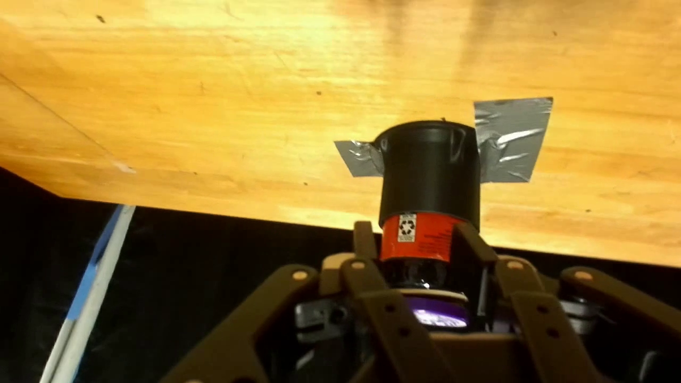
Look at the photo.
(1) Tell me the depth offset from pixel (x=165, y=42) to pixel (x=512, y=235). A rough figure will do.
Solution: The gap is 26 cm.
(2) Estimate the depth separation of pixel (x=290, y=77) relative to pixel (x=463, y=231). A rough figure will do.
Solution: Roughly 10 cm.
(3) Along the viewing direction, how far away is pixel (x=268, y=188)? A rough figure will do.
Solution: Close to 47 cm.
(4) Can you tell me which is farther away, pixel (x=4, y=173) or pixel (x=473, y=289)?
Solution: Looks like pixel (x=4, y=173).
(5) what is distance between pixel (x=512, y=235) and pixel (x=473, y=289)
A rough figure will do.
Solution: roughly 40 cm
